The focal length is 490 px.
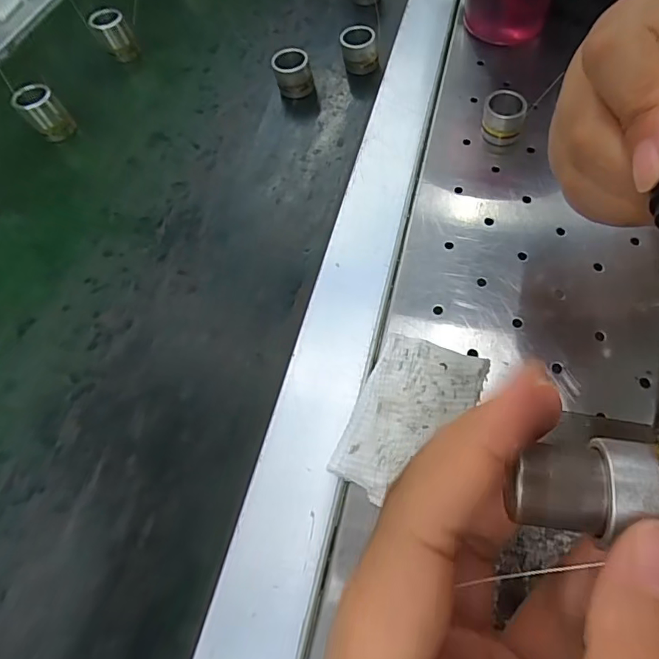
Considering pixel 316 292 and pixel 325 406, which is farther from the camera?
pixel 316 292

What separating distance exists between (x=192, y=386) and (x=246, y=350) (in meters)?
0.029

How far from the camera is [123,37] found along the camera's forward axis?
0.367 meters

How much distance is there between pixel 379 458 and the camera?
214 millimetres

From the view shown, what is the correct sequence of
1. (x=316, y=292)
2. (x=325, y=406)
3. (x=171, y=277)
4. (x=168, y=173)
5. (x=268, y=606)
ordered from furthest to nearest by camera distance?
1. (x=168, y=173)
2. (x=171, y=277)
3. (x=316, y=292)
4. (x=325, y=406)
5. (x=268, y=606)

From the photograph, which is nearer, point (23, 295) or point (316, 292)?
point (316, 292)

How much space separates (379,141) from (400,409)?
0.165 meters

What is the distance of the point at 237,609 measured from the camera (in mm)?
212

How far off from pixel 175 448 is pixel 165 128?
21.2 cm

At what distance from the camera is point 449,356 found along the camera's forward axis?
8.88 inches

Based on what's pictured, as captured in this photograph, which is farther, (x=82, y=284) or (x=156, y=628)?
(x=82, y=284)

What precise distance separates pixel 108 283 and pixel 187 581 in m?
0.156

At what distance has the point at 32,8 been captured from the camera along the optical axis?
0.430 m

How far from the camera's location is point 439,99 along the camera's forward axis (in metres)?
0.290

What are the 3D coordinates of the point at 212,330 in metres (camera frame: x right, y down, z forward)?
(-0.056, -0.003, 0.266)

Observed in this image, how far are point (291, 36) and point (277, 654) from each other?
0.373m

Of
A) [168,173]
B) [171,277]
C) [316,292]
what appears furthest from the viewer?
[168,173]

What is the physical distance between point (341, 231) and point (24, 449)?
17.7 cm

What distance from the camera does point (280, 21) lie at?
1.235 feet

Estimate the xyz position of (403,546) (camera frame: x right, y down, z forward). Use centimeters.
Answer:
(1.7, 4.3, 10.9)

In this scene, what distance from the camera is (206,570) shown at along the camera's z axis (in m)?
0.225

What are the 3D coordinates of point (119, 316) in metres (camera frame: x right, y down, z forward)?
(-0.106, -0.011, 0.282)

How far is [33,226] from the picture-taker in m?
0.320
